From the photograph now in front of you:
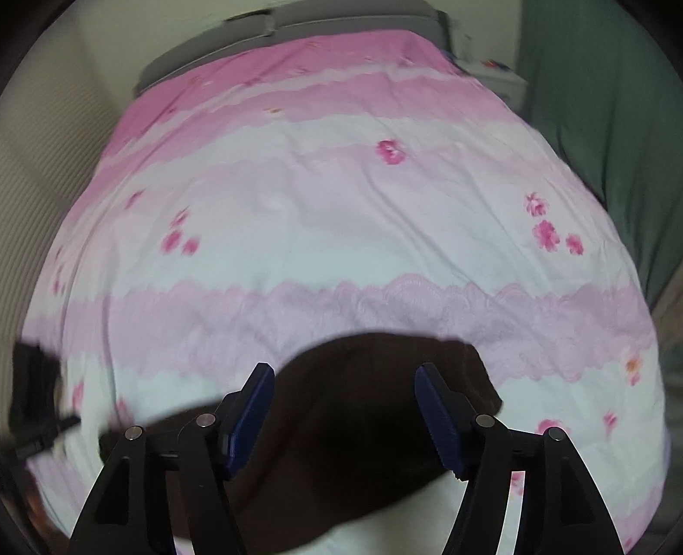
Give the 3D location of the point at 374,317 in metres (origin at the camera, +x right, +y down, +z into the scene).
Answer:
(0.038, 0.046, 0.302)

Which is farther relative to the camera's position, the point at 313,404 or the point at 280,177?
the point at 280,177

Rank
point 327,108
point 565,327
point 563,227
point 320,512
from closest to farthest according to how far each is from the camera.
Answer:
1. point 320,512
2. point 565,327
3. point 563,227
4. point 327,108

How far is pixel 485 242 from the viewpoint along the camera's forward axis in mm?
320

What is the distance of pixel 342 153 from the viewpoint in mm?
435

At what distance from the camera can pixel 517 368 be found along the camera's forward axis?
0.259 metres

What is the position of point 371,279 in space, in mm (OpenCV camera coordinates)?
(36, 2, 320)

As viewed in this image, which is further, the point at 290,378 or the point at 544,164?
the point at 544,164

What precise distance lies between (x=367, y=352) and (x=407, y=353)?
4.0 cm

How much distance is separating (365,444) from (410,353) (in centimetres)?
10.2

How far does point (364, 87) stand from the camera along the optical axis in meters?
0.569

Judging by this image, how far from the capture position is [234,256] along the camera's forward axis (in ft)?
1.177

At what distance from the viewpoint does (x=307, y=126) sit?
49.7 centimetres

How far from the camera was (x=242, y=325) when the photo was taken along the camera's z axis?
0.323 metres

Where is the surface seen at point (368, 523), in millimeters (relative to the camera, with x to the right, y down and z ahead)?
(30, 272, 202)

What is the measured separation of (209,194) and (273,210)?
0.151 metres

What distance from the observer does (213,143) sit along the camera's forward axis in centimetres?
52.7

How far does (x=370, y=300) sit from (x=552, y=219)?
0.317m

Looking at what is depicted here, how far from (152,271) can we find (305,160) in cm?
32.4

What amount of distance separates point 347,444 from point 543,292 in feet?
1.014

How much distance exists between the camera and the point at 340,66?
2.214 ft

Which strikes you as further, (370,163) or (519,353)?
(370,163)

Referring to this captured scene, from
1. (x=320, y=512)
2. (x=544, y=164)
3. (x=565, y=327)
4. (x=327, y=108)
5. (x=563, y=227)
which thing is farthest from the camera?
(x=327, y=108)
